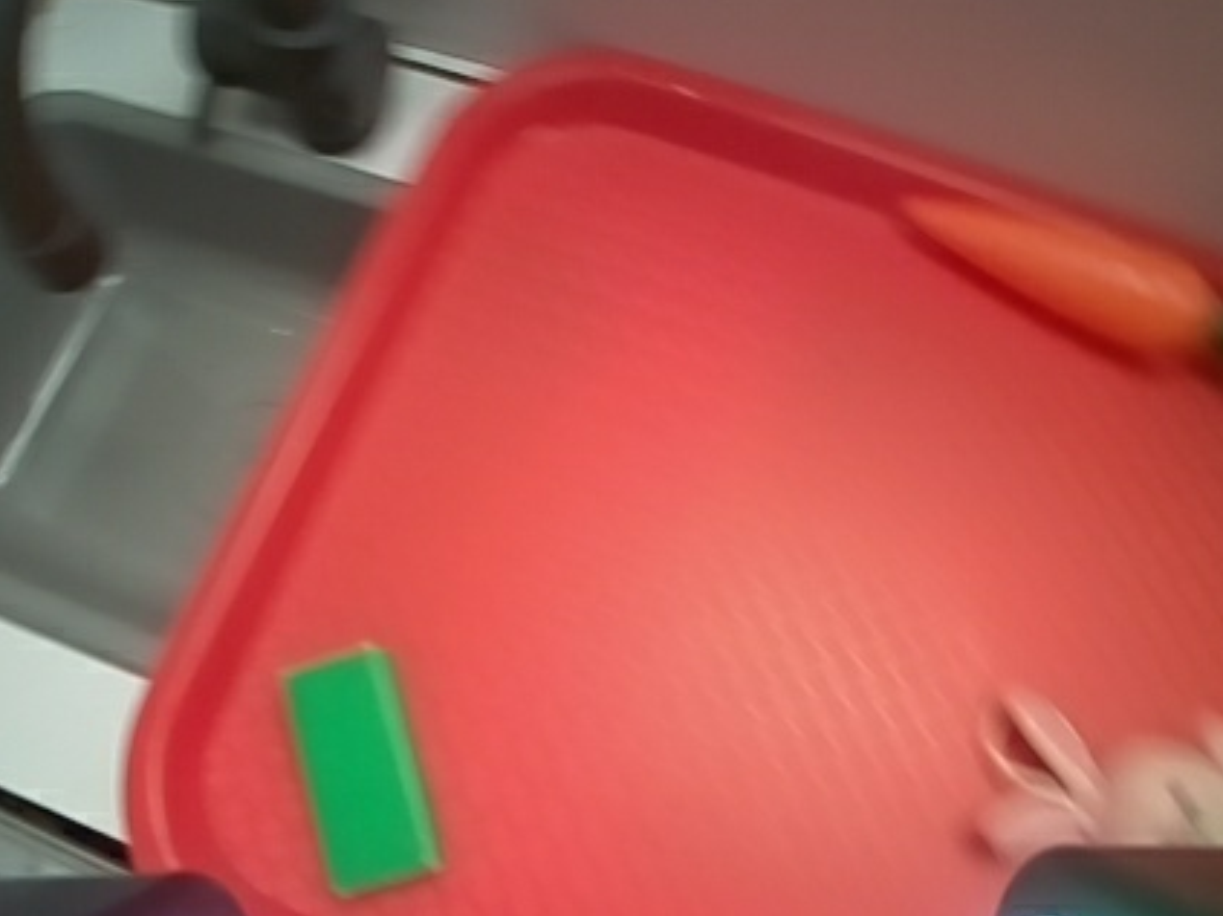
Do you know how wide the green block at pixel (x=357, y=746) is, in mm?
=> 30mm
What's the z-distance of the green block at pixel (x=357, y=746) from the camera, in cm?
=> 25.8cm
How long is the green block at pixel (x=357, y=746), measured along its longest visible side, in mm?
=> 63mm
